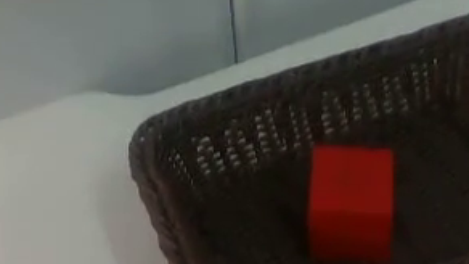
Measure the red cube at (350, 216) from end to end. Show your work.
True size ≈ 6.8 cm
Endpoints: (350, 147), (350, 259)
Apparent size = 259 - 147 = 112 px
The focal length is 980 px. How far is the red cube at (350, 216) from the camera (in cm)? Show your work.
Depth = focal length · true size / apparent size = 980 · 6.8 / 112 = 59.5 cm
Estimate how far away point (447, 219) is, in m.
0.629
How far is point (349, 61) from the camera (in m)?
0.664
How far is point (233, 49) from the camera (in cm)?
80.6
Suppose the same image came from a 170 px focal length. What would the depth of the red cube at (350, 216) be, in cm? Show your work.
Depth = focal length · true size / apparent size = 170 · 6.8 / 112 = 10.3 cm
